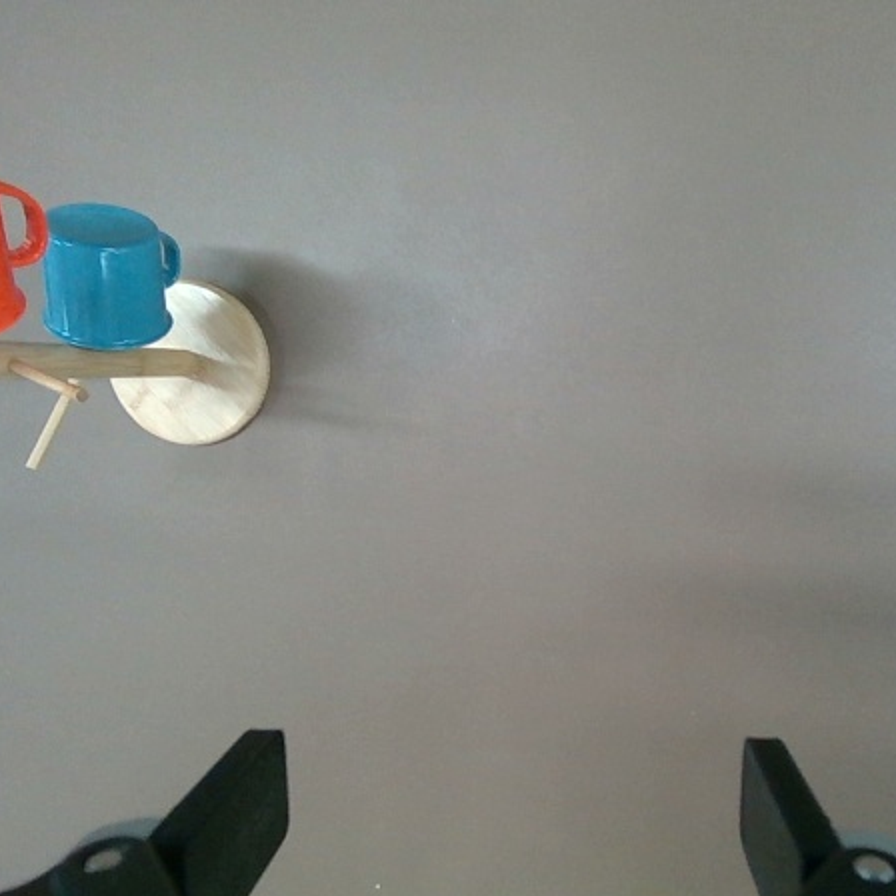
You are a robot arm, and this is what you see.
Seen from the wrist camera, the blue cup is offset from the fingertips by 26.3 cm left.
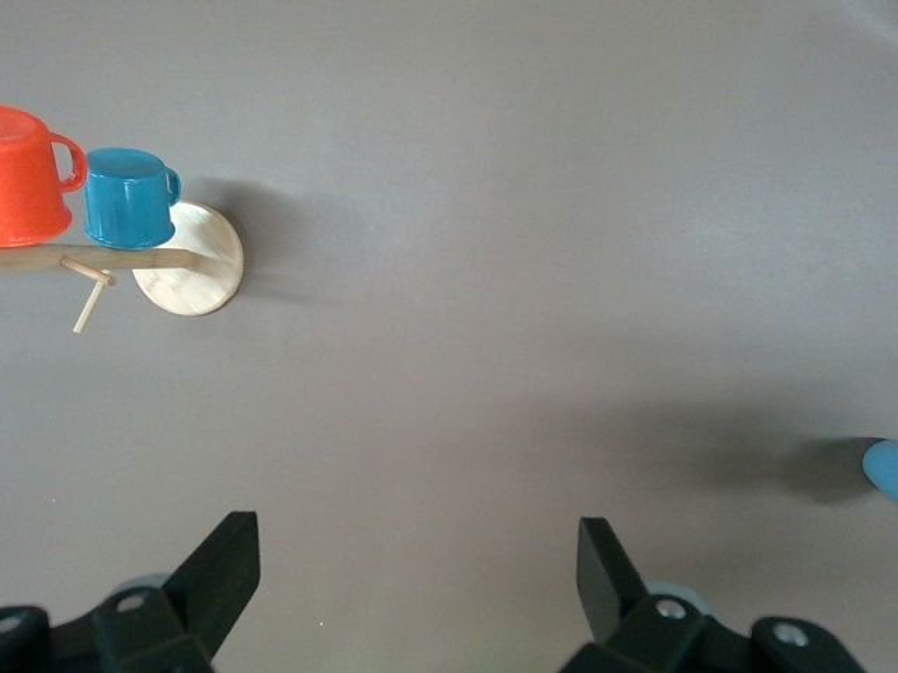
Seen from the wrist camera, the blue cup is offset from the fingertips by 26.8 cm left.
